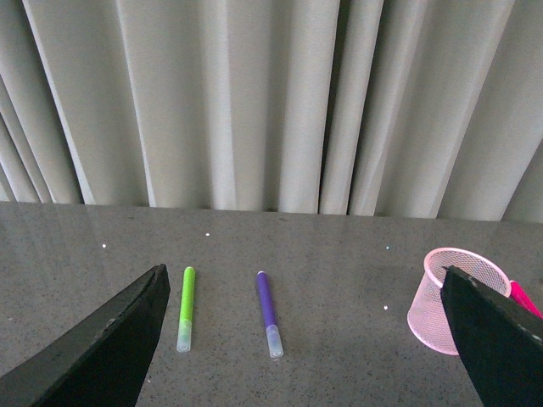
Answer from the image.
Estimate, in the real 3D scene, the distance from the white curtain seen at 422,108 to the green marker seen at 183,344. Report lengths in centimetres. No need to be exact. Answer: 53 cm.
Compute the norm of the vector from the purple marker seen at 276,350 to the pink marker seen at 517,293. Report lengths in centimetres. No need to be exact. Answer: 36 cm.
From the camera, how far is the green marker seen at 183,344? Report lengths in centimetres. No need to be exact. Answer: 39 cm.
